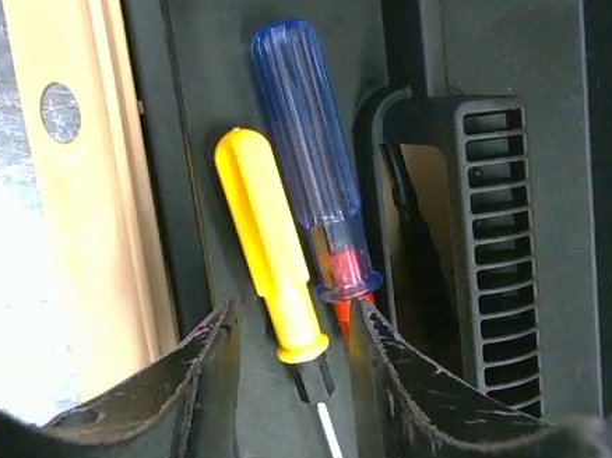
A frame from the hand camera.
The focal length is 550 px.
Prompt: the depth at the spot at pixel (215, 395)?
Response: 10.0 centimetres

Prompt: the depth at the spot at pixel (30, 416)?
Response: 29.5 centimetres

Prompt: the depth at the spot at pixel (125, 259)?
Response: 13.9 centimetres

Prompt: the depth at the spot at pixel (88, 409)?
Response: 7.7 centimetres

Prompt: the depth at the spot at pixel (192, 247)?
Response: 14.5 centimetres

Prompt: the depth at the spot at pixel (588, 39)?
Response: 23.3 centimetres

